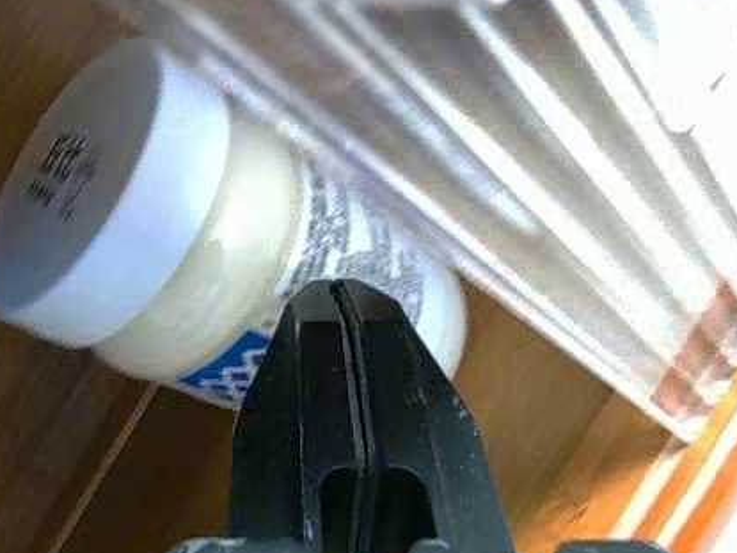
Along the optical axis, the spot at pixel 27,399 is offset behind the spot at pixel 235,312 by 10.8 cm.
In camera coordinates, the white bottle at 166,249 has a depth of 10.6 cm.
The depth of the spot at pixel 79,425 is 22.9 cm.
